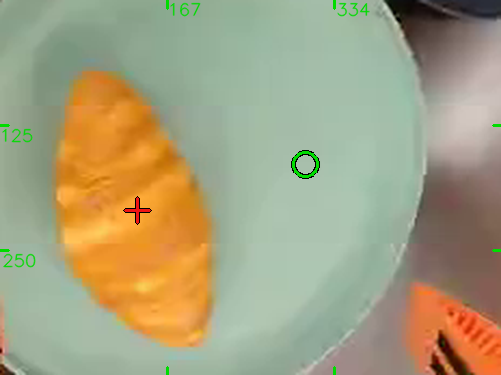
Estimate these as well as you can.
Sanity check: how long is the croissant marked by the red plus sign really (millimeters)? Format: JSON {"answer_mm": 110}
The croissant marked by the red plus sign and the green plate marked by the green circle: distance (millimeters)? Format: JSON {"answer_mm": 107}
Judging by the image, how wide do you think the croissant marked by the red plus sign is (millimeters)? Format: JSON {"answer_mm": 66}
